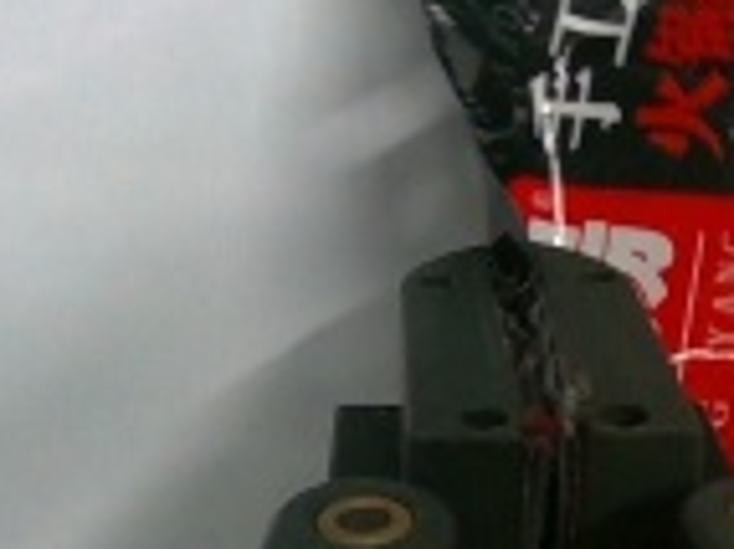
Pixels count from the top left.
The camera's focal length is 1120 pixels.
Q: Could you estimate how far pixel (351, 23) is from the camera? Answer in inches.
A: 5
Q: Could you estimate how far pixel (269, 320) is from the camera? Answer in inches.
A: 5
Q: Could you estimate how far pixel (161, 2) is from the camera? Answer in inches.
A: 5
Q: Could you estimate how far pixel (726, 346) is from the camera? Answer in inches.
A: 4
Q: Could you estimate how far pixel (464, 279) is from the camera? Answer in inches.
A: 4
